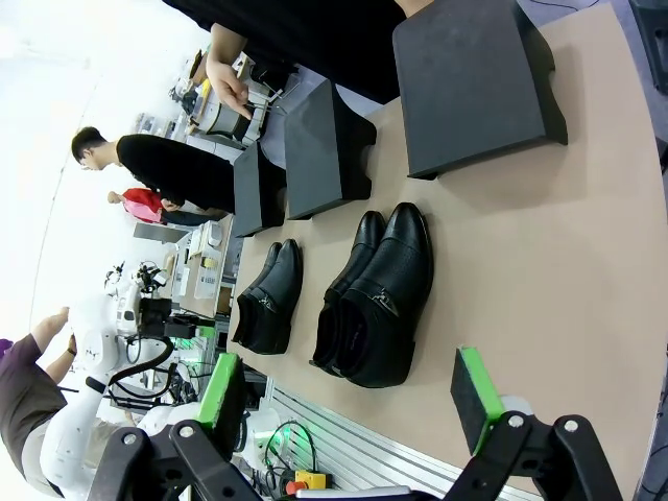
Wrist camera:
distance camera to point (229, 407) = 0.122 m.
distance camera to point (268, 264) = 0.918 m.
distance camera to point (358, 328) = 0.506 m.
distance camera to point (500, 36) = 0.359 m.
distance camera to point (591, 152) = 0.341 m.
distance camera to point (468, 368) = 0.116 m.
